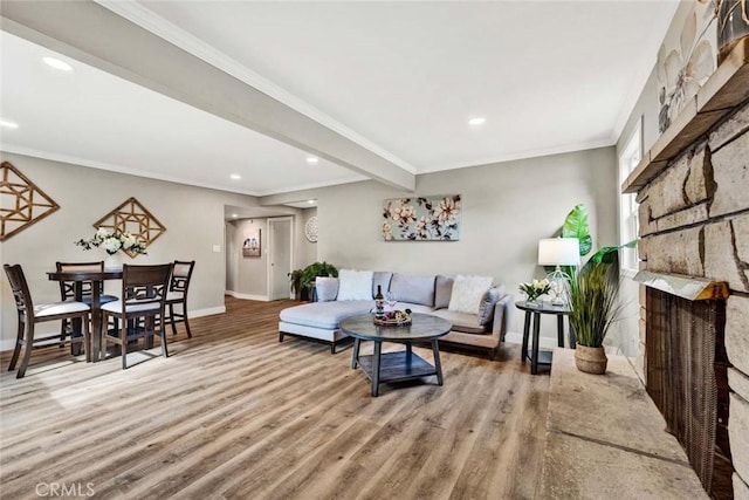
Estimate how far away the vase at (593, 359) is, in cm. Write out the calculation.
Endpoints: (574, 359), (607, 359)
True size ≈ 18.5 cm
Size in pixels = 607 − 574 = 33 px
Focal length ≈ 330 px
Depth = focal length × true size ÷ size in pixels = 330 × 18.5 ÷ 33 = 185.0 cm
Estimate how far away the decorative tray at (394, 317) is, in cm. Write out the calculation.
Endpoints: (373, 319), (411, 318)
True size ≈ 35.3 cm
Size in pixels = √((411 − 373)² + (319 − 318)²) = 38 px
Depth = focal length × true size ÷ size in pixels = 330 × 35.3 ÷ 38 = 306.6 cm
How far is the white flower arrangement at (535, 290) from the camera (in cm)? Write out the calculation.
Endpoints: (520, 292), (550, 283)
True size ≈ 31.7 cm
Size in pixels = √((550 − 520)² + (292 − 283)²) = 31 px
Depth = focal length × true size ÷ size in pixels = 330 × 31.7 ÷ 31 = 337.5 cm
